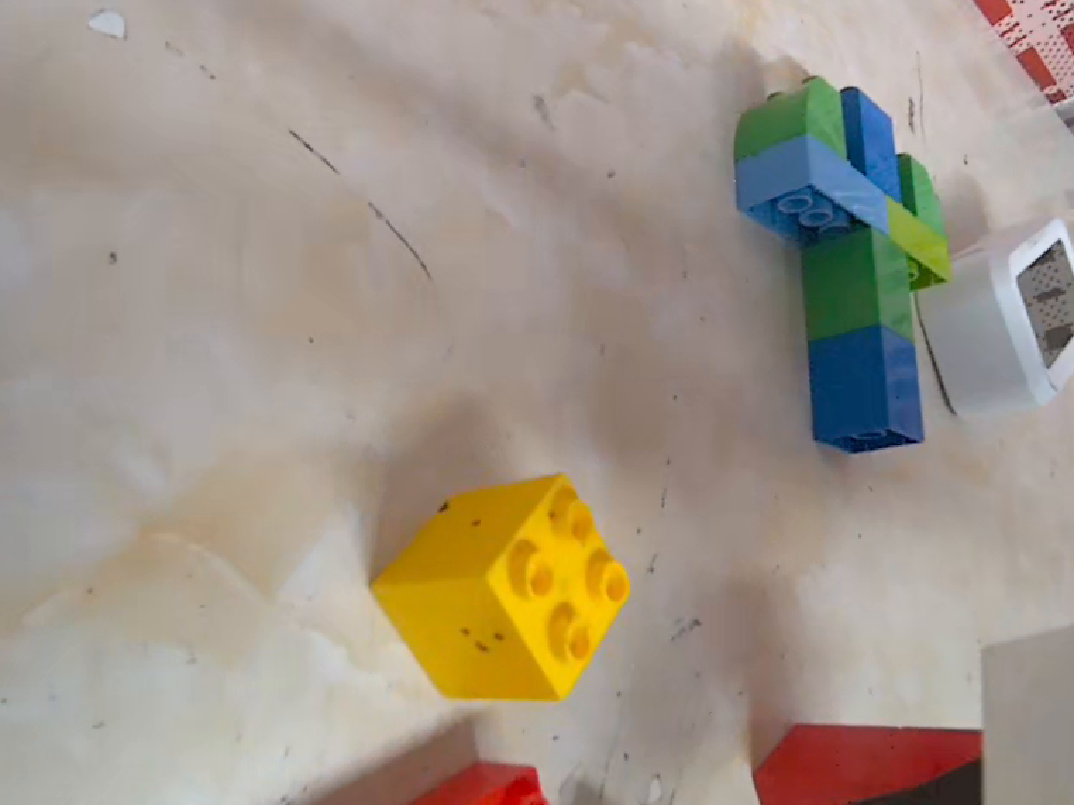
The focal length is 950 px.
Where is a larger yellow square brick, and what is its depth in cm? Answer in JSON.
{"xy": [501, 594], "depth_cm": 18.5}
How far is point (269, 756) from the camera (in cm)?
18.4
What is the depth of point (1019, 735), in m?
0.138
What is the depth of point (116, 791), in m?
0.162
